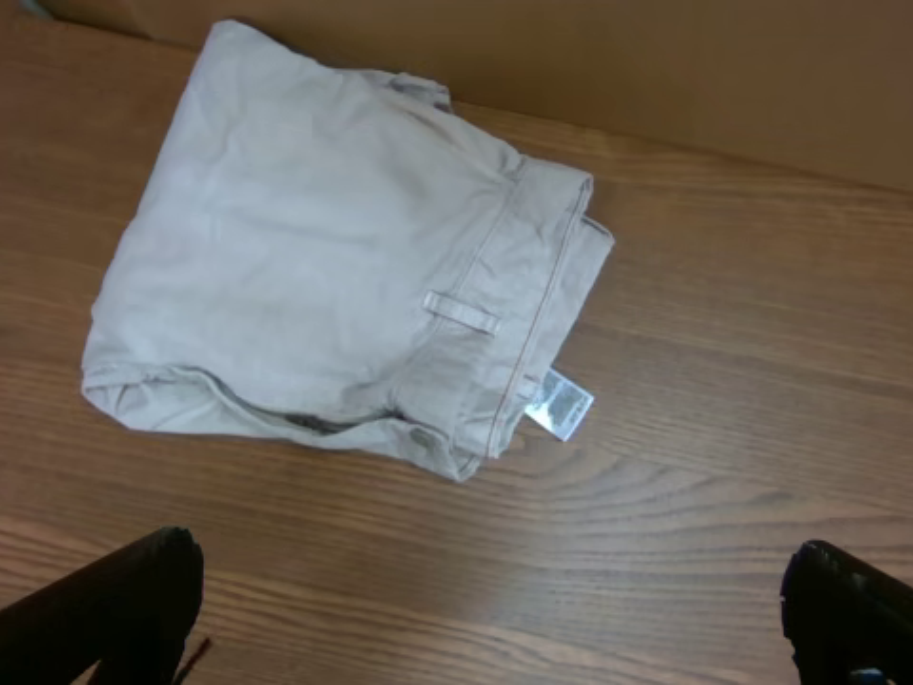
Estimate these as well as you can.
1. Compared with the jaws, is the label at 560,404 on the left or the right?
right
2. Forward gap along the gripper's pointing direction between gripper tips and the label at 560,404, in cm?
29.5cm
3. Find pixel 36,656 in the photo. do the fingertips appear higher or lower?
higher
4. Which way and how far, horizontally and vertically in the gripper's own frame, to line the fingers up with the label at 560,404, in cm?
4.4cm right and 15.3cm down
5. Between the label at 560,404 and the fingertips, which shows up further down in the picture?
the fingertips
